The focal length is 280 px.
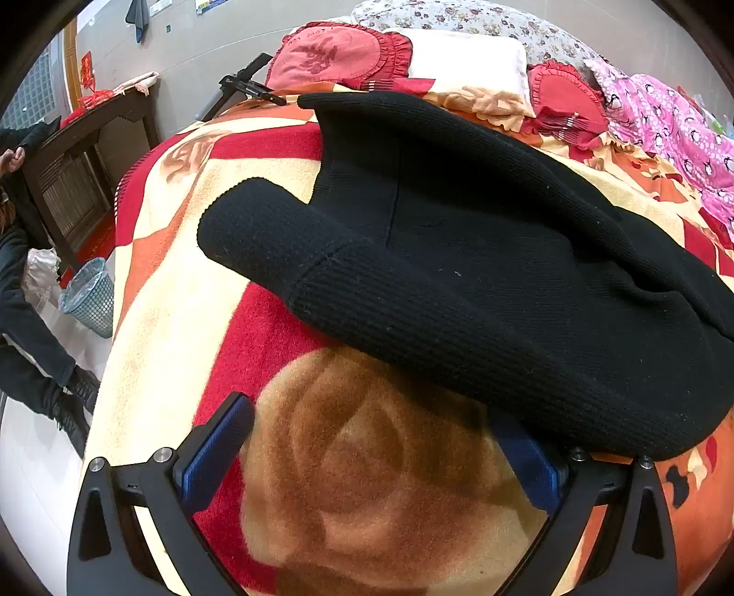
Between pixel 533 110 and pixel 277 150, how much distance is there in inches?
22.29

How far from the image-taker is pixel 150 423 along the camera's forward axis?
0.12 metres

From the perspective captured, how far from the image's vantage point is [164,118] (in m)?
1.07

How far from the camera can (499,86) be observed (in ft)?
1.50

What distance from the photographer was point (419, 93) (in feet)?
1.65

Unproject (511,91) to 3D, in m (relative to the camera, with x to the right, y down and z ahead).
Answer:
(0.307, -0.487, 0.424)

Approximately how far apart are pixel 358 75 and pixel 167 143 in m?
0.49

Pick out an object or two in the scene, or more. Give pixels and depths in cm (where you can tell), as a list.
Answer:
- black stand (243,90): 46.4 cm
- white pillow (468,60)
- mesh waste basket (90,298)
- dark wooden table (78,151)

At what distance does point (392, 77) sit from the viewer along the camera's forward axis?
532mm

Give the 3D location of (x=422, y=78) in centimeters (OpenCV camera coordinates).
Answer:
(12.3, -56.1, 50.1)

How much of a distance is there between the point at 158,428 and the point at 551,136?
29.79 inches

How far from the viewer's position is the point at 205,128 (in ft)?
1.42

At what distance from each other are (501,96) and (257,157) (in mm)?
558

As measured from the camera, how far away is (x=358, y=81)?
542 millimetres

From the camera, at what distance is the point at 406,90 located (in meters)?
0.52
